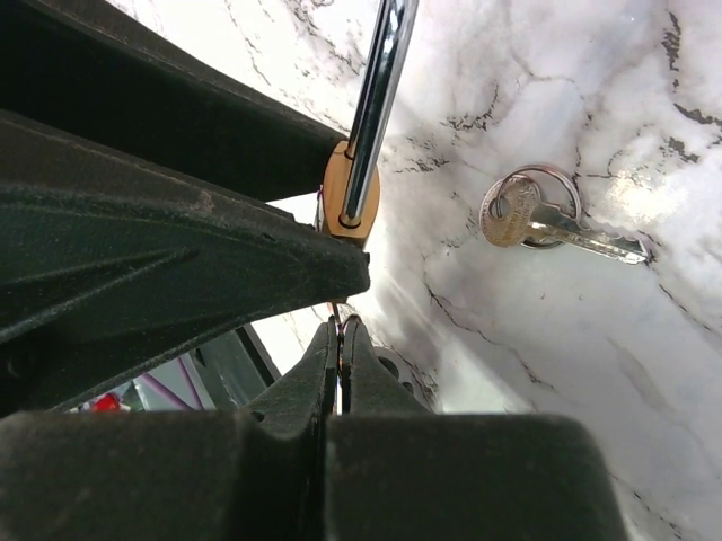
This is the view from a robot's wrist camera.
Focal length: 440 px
Q1. Compare the depth of pixel <451, 225> and pixel <509, 41>; which is closer to the camera?
A1. That's pixel <509, 41>.

Q2. Give me the range from the camera to pixel <395, 369>.
A2. The depth is 183 mm.

Q3. camera to pixel <291, 378> longer than camera to pixel <607, 448>?
A3. no

Q4. How far off is pixel <643, 244> from whoever took this picture?
A4. Roughly 99 mm.

Q5. what depth is pixel <348, 349> at
A5. Its depth is about 115 mm.

